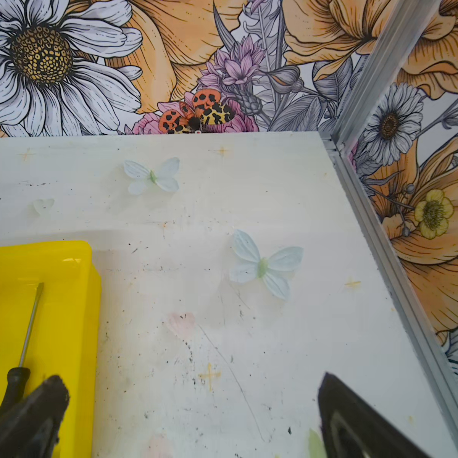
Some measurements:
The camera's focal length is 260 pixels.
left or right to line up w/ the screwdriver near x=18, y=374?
Left, no doubt.

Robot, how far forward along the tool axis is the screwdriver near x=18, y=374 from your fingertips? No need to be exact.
13 centimeters.

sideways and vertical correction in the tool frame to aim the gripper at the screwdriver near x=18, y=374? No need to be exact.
Shift 19 centimeters left and 16 centimeters down.

